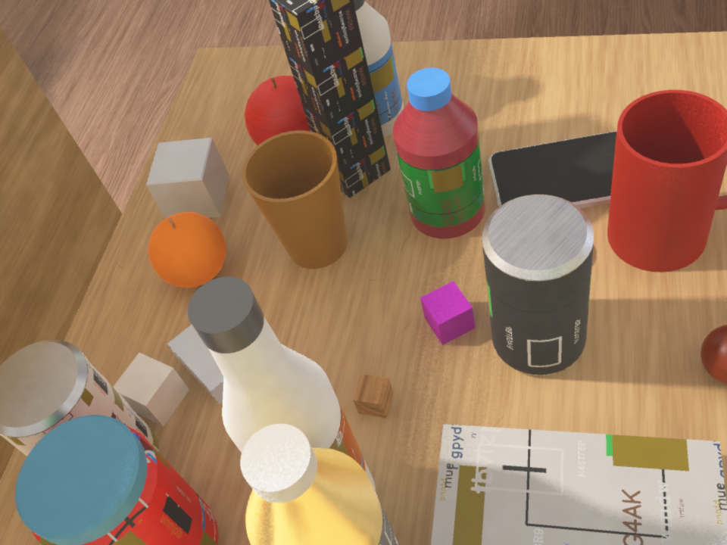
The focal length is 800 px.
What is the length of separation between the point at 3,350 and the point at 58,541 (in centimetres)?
58.0

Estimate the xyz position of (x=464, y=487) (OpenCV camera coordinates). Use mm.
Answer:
(63, 135, 502)

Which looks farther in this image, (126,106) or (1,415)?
(126,106)

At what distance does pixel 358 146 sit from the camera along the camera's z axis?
0.657 meters

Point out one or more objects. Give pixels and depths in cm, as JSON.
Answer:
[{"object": "bottle", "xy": [439, 157], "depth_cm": 57.1}, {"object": "can", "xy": [538, 281], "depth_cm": 46.5}]

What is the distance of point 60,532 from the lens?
1.345 ft

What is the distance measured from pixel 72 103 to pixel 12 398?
5.379 feet

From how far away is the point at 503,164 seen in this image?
26.37 inches

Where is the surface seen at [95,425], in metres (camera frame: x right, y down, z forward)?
(-0.149, 0.085, 0.444)

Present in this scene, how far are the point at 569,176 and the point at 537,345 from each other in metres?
0.187

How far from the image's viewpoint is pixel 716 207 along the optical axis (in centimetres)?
58.1

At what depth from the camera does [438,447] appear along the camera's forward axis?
21.25 inches

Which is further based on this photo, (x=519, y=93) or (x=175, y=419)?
(x=519, y=93)

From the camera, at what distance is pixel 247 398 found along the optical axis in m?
0.386

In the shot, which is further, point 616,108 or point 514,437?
point 616,108

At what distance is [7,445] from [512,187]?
67.3 centimetres

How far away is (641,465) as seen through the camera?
1.607 ft

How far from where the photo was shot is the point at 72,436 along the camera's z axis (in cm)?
44.3
